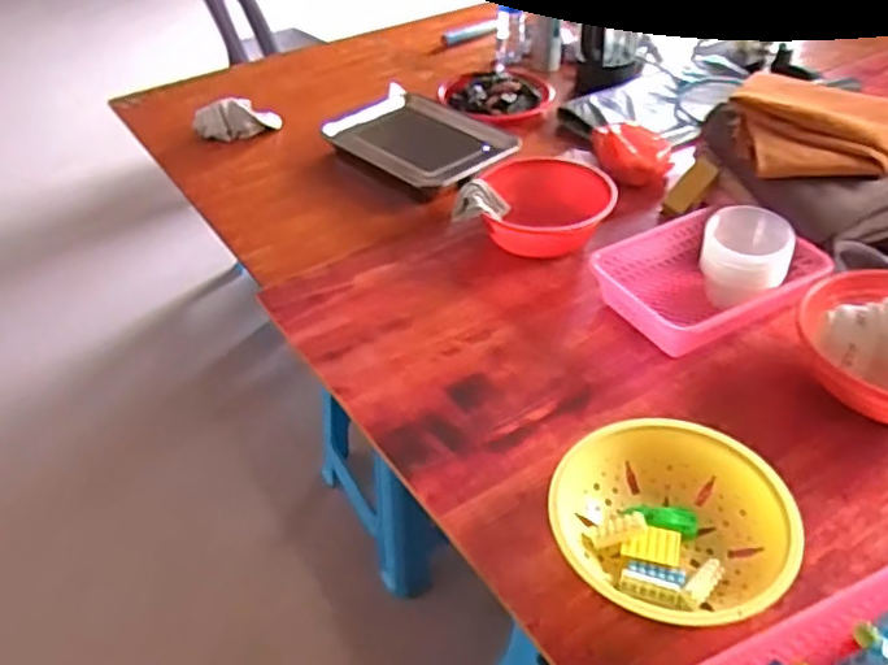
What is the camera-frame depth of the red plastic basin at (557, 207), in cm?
131.2
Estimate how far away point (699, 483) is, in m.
0.807
